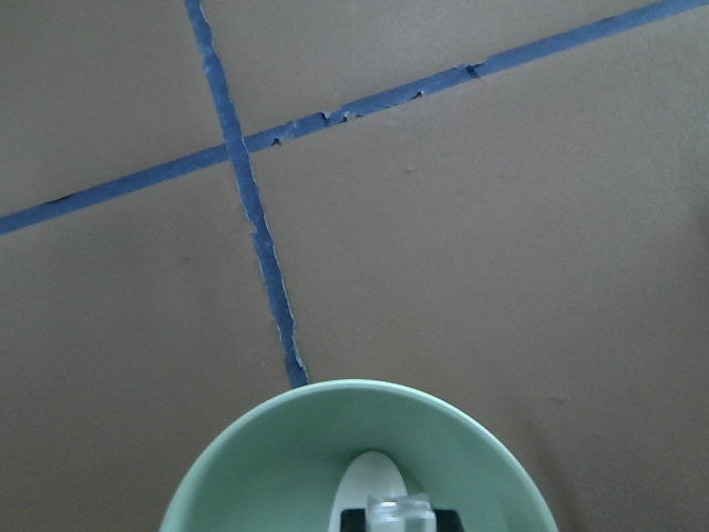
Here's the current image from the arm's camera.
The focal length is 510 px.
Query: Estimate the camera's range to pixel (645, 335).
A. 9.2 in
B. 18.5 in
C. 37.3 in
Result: A
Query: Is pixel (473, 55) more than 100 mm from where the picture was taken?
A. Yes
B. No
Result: A
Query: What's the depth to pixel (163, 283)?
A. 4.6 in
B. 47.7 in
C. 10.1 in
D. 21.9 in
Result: C
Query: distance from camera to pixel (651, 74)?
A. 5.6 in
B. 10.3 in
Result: B
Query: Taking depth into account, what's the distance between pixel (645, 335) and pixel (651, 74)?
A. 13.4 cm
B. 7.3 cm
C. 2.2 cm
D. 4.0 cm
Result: A
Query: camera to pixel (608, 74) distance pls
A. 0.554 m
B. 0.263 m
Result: B
